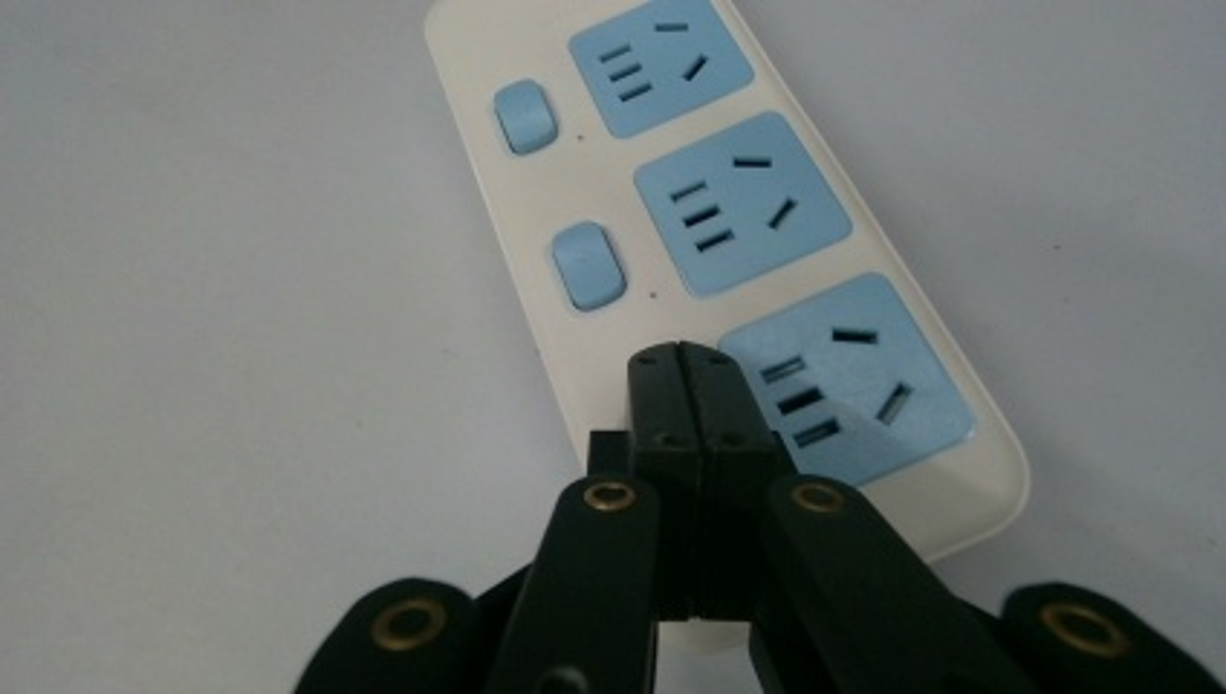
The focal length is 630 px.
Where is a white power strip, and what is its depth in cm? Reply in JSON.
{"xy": [686, 226], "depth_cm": 12.7}
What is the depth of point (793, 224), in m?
0.122
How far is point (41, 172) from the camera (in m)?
0.209
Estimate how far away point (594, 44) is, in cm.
14.6
